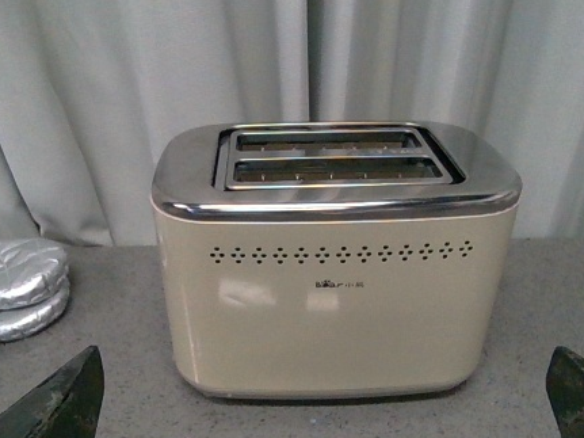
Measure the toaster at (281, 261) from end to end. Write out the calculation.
Actual span ~ 23.4 cm
Edges: (161, 261), (504, 261)
Span in the image = 504 - 161 = 343 px
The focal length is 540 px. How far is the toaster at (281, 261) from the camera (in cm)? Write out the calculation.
Depth = focal length * actual span / span in the image = 540 * 23.4 / 343 = 36.8 cm
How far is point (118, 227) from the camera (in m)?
0.648
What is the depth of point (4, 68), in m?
0.508
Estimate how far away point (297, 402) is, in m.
0.430
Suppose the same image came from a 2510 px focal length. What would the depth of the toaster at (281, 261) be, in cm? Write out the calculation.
Depth = focal length * actual span / span in the image = 2510 * 23.4 / 343 = 171.2 cm
